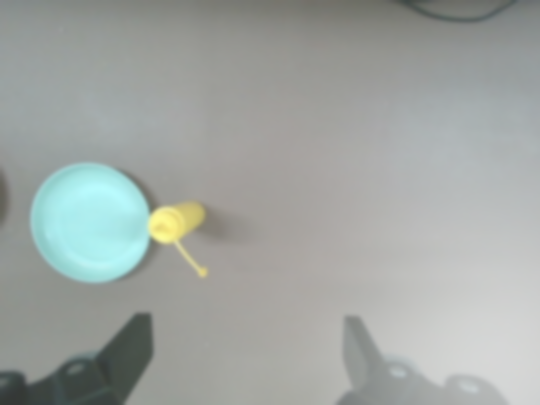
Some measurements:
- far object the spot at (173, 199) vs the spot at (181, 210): the spot at (173, 199)
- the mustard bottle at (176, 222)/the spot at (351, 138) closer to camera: the mustard bottle at (176, 222)
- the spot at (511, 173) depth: 55.0 centimeters
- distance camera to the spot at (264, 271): 56.7 centimeters
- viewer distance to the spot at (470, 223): 55.8 centimeters
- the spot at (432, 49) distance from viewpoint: 53.1 centimeters
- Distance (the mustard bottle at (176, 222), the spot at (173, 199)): 15.0 centimeters
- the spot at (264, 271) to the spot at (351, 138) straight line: 27.0 centimeters
